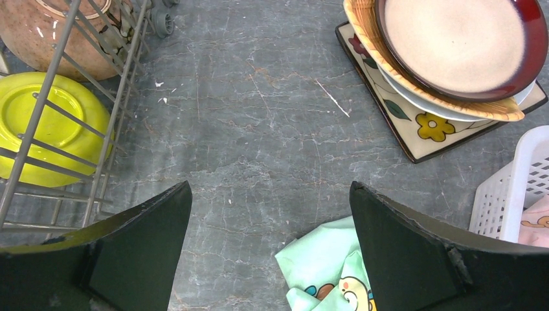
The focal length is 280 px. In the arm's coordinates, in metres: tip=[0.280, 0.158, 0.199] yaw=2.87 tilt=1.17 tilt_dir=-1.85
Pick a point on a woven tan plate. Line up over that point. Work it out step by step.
Woven tan plate: at (502, 110)
Spot straight below the gripper: (268, 215)
Gap right in the image: about 0.250 m
Gap up in the image: about 0.104 m
Image right, in the arm's axes = (cos(yaw), sin(yaw)) = (cos(2.87), sin(2.87)) = (-0.963, 0.268)
Image up, in the arm's axes = (-sin(yaw), cos(yaw)) = (-0.268, -0.963)
Move = gap right * image right + gap up * image up = 0.250 * (-0.963, 0.268) + 0.104 * (-0.268, -0.963) = (-0.269, -0.033) m
New position = tip + move = (0.280, 0.158) + (-0.269, -0.033) = (0.011, 0.125) m
Distance to move = sqrt((-0.269)^2 + (-0.033)^2) = 0.271 m
Lined up before the move (within 0.02 m)? 0.271 >= 0.02, so no
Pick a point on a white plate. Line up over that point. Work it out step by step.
White plate: at (447, 113)
Spot straight below the gripper: (268, 215)
Gap right in the image: about 0.199 m
Gap up in the image: about 0.107 m
Image right, in the arm's axes = (cos(yaw), sin(yaw)) = (cos(2.87), sin(2.87)) = (-0.963, 0.268)
Image up, in the arm's axes = (-sin(yaw), cos(yaw)) = (-0.268, -0.963)
Move = gap right * image right + gap up * image up = 0.199 * (-0.963, 0.268) + 0.107 * (-0.268, -0.963) = (-0.220, -0.050) m
New position = tip + move = (0.280, 0.158) + (-0.220, -0.050) = (0.060, 0.108) m
Distance to move = sqrt((-0.220)^2 + (-0.050)^2) = 0.226 m
Lined up before the move (within 0.02 m)? 0.226 >= 0.02, so no
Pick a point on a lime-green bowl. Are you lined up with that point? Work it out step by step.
Lime-green bowl: at (59, 132)
Spot straight below the gripper: (268, 215)
Gap right in the image: about -0.184 m
Gap up in the image: about 0.063 m
Image right, in the arm's axes = (cos(yaw), sin(yaw)) = (cos(2.87), sin(2.87)) = (-0.963, 0.268)
Image up, in the arm's axes = (-sin(yaw), cos(yaw)) = (-0.268, -0.963)
Move = gap right * image right + gap up * image up = -0.184 * (-0.963, 0.268) + 0.063 * (-0.268, -0.963) = (0.160, -0.110) m
New position = tip + move = (0.280, 0.158) + (0.160, -0.110) = (0.440, 0.048) m
Distance to move = sqrt(0.160^2 + (-0.110)^2) = 0.194 m
Lined up (within 0.02 m)? 0.194 >= 0.02, so no
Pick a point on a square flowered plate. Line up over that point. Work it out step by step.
Square flowered plate: at (428, 134)
Spot straight below the gripper: (268, 215)
Gap right in the image: about 0.200 m
Gap up in the image: about 0.098 m
Image right, in the arm's axes = (cos(yaw), sin(yaw)) = (cos(2.87), sin(2.87)) = (-0.963, 0.268)
Image up, in the arm's axes = (-sin(yaw), cos(yaw)) = (-0.268, -0.963)
Move = gap right * image right + gap up * image up = 0.200 * (-0.963, 0.268) + 0.098 * (-0.268, -0.963) = (-0.219, -0.041) m
New position = tip + move = (0.280, 0.158) + (-0.219, -0.041) = (0.061, 0.117) m
Distance to move = sqrt((-0.219)^2 + (-0.041)^2) = 0.223 m
Lined up before the move (within 0.02 m)? 0.223 >= 0.02, so no
